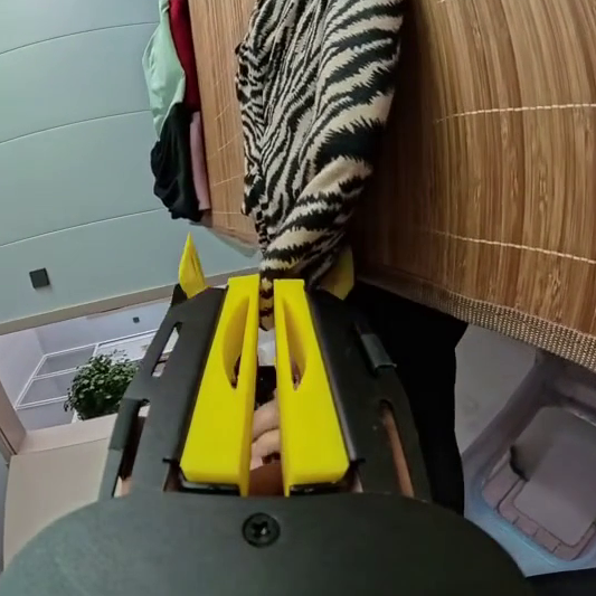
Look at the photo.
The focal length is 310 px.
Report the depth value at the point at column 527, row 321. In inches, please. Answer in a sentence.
It's roughly 5.2 inches from the lens.
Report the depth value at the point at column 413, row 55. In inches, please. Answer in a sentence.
It's roughly 5.6 inches from the lens.
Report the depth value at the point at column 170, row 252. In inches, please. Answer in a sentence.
It's roughly 57.7 inches from the lens.
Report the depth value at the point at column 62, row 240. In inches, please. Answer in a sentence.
It's roughly 46.7 inches from the lens.
